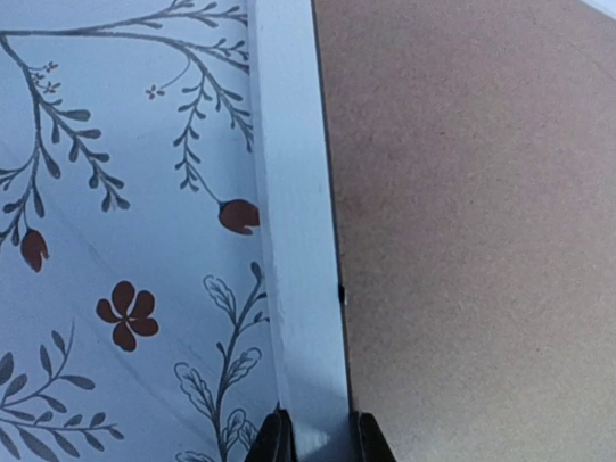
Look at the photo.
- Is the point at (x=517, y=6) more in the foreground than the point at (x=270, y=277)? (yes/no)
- no
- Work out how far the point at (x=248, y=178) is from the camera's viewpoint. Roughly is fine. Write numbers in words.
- ten centimetres
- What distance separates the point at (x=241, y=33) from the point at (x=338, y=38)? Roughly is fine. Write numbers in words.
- three centimetres
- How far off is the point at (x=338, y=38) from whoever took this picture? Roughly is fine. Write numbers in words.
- ten centimetres
